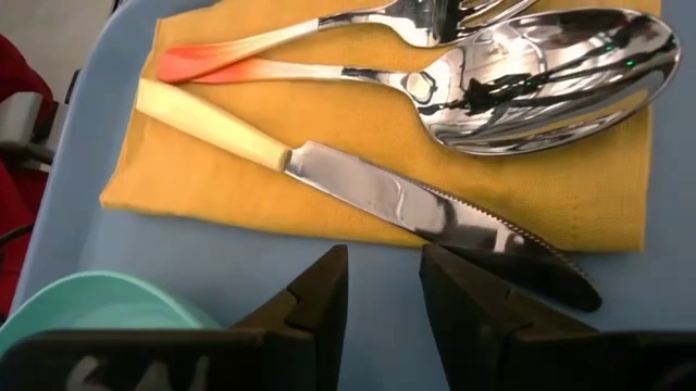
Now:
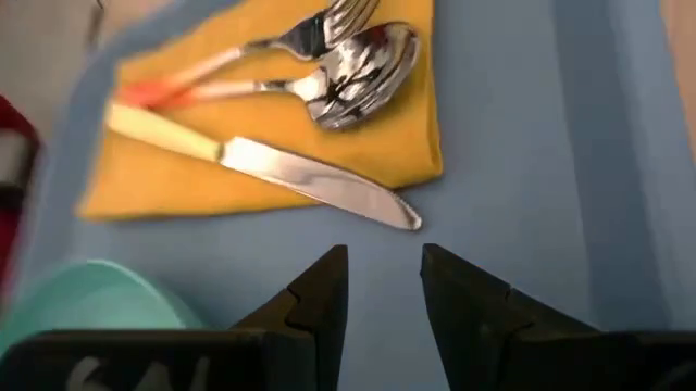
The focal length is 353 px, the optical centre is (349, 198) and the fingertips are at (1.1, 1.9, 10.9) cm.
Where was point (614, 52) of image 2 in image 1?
out of view
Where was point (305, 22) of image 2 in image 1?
out of view
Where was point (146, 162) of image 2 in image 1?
[185, 153]
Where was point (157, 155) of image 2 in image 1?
[201, 146]
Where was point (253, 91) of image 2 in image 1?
[340, 80]
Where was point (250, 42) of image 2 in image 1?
[338, 12]
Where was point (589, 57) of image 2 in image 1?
out of view
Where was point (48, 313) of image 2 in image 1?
[51, 318]
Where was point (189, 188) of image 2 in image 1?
[240, 196]
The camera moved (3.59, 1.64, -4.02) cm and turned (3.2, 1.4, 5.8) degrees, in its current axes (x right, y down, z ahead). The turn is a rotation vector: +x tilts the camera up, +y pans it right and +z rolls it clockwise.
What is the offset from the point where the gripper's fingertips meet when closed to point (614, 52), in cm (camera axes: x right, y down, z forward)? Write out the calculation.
Match in image 1: out of view, so can't triangulate
Depth ≈ 9.7 cm
Right of the camera ≈ 7.4 cm
Down from the camera ≈ -4.1 cm
From the fingertips = (right, down, depth) - fingertips = (7.4, -4.1, 9.7) - (1.1, 1.9, 10.9) = (6.3, -6.0, -1.2) cm
Would the fingertips close on that exact spot? no
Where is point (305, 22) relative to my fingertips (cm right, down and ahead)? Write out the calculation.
Match in image 1: out of view, so can't triangulate
Depth ≈ 16.0 cm
Right of the camera = (x - centre x) × depth / focal length = (305 - 349) × 16.0 / 353 = -2.0 cm
Down from the camera = (y - centre y) × depth / focal length = (22 - 198) × 16.0 / 353 = -8.0 cm
From the fingertips = (right, down, depth) - fingertips = (-2.0, -8.0, 16.0) - (1.1, 1.9, 10.9) = (-3.1, -9.9, 5.1) cm
Would the fingertips close on that exact spot? no
